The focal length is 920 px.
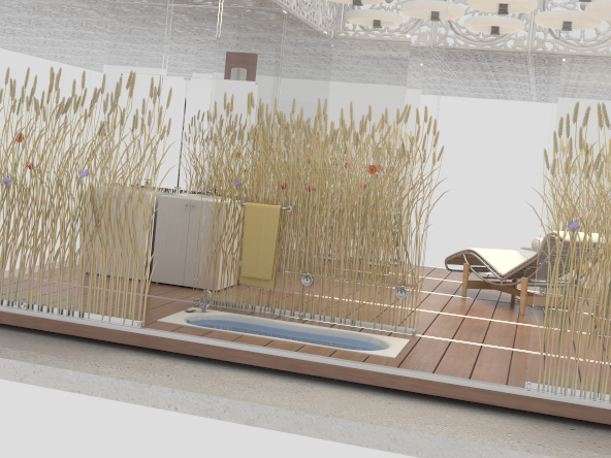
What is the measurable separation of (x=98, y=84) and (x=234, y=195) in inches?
62.2

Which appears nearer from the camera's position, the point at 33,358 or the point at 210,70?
the point at 33,358

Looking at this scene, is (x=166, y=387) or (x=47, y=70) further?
(x=47, y=70)

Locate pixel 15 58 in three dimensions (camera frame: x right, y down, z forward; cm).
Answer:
(-204, -120, 630)

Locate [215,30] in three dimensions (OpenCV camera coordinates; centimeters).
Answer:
(-85, -188, 854)

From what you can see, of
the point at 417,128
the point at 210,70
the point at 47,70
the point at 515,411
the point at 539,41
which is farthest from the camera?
the point at 539,41

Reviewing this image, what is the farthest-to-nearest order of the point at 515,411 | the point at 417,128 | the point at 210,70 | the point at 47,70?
1. the point at 210,70
2. the point at 417,128
3. the point at 47,70
4. the point at 515,411

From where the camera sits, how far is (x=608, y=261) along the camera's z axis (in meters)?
5.41

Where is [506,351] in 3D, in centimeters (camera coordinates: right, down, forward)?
(144, 87, 675)

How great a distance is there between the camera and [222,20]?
722 centimetres

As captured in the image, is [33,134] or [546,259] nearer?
[546,259]

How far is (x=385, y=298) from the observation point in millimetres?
7014

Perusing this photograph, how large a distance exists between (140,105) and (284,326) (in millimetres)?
2013

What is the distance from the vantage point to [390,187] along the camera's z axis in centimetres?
696

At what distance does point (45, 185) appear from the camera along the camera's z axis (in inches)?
248

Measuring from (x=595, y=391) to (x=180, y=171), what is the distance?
455cm

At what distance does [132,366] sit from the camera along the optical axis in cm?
581

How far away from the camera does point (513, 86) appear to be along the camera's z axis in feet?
51.8

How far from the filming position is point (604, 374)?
5.45 meters

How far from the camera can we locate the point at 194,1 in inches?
375

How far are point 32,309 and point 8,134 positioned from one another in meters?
1.25

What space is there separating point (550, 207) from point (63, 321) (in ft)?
10.9

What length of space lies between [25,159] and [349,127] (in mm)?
2425
